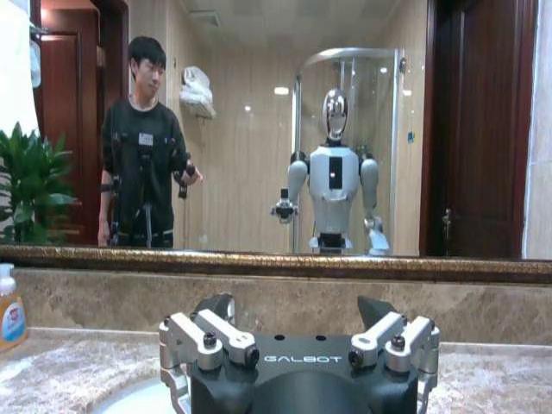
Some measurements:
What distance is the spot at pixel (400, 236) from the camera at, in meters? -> That's 2.153m.
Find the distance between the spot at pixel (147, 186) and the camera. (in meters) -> Roughly 1.496m.
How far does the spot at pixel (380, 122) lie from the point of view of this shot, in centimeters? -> That's 270.5cm.
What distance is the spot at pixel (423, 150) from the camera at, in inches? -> I'd estimate 72.3in.
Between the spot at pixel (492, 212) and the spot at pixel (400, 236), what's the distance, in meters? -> approx 0.800m
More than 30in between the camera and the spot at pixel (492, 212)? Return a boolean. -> true
